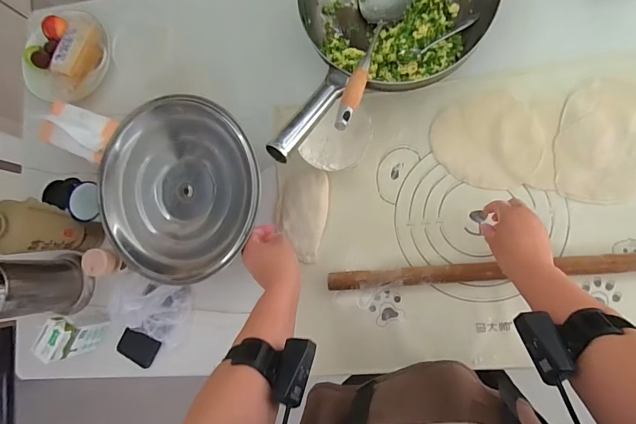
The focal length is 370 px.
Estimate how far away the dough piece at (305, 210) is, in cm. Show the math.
Opposite edges: (313, 168), (306, 263)
Actual size ≈ 17.0 cm
Size in pixels = √((313 − 306)² + (263 − 168)²) = 95 px
Depth = focal length × actual size ÷ size in pixels = 370 × 17.0 ÷ 95 = 66.2 cm
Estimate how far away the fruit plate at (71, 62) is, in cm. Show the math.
Opposite edges: (66, 10), (66, 102)
Actual size ≈ 18.0 cm
Size in pixels = 102 − 10 = 92 px
Depth = focal length × actual size ÷ size in pixels = 370 × 18.0 ÷ 92 = 72.4 cm
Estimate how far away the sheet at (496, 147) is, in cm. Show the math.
Opposite edges: (429, 135), (555, 135)
Actual size ≈ 21.6 cm
Size in pixels = 555 − 429 = 126 px
Depth = focal length × actual size ÷ size in pixels = 370 × 21.6 ÷ 126 = 63.4 cm
